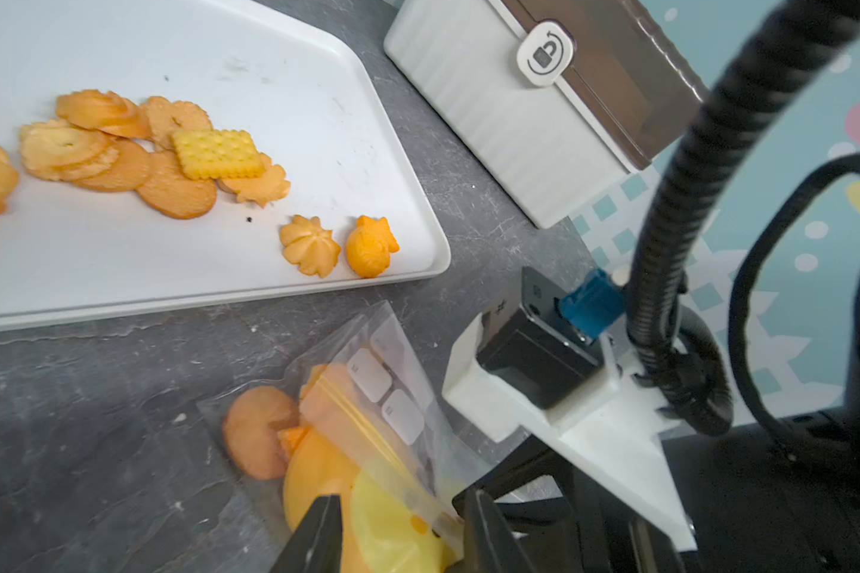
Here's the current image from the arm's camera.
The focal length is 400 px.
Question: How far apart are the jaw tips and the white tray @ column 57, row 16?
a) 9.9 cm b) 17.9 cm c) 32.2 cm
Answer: c

